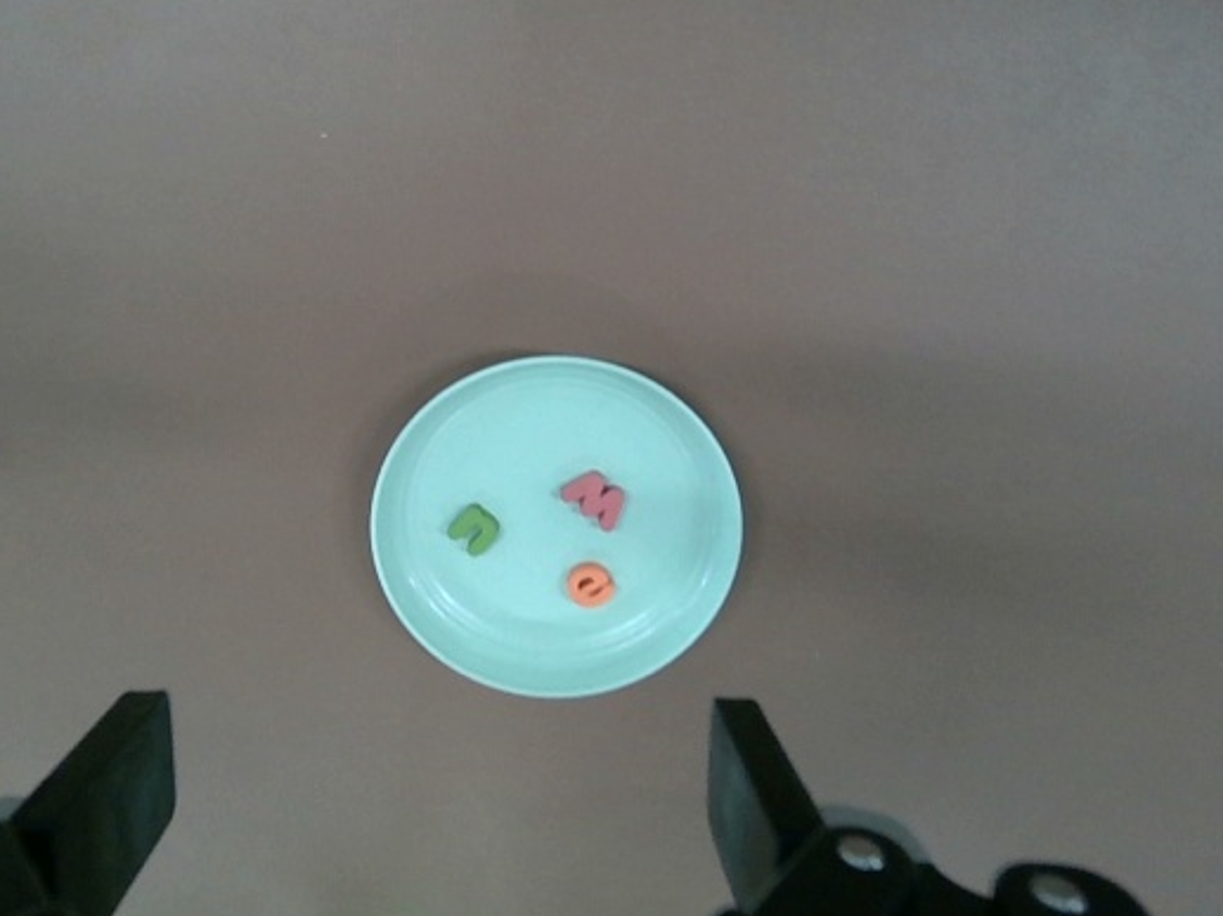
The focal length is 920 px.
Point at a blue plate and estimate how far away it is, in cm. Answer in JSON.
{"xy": [521, 427], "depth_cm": 49.5}
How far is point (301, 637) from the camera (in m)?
0.540
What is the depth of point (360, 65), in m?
0.455
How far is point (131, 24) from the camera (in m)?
0.455
